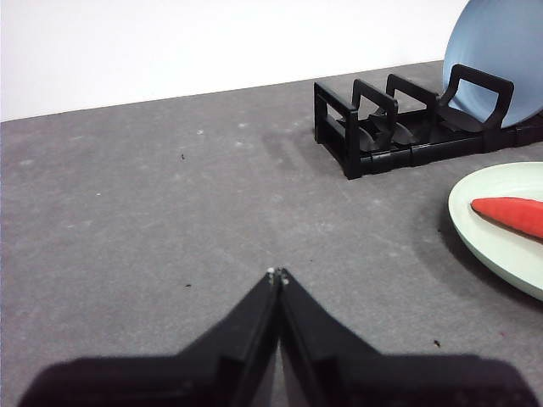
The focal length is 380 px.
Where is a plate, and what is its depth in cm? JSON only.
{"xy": [512, 254], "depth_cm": 30.4}
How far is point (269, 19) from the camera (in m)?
0.712
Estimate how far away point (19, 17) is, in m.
0.611
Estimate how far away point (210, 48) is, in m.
0.710
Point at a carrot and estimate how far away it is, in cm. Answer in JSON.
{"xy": [521, 214], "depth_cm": 31.6}
